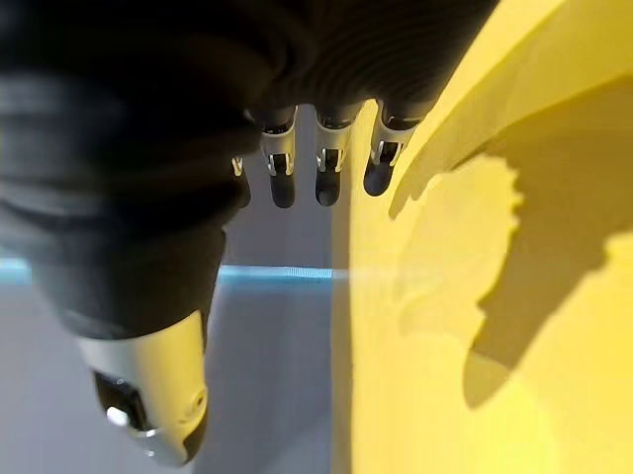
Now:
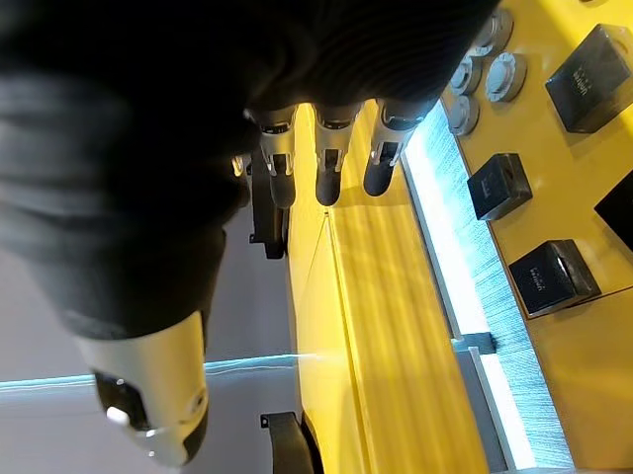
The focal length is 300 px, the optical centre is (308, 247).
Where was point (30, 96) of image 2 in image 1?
on the gripper
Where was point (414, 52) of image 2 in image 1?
on the gripper
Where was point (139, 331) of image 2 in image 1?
on the gripper
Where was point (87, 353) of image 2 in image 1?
on the gripper
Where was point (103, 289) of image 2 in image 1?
on the gripper
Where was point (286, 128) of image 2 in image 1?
on the gripper
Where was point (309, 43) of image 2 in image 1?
on the gripper
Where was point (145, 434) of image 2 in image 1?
on the gripper
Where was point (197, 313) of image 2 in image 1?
on the gripper
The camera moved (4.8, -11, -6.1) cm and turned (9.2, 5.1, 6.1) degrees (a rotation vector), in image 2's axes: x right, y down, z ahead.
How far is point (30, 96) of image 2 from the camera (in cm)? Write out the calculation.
Match in image 1: it moves with the camera, so can't triangulate
Depth by eye ≈ 4.4 cm
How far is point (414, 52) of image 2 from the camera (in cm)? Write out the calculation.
Match in image 1: it moves with the camera, so can't triangulate
Depth by eye ≈ 6.5 cm
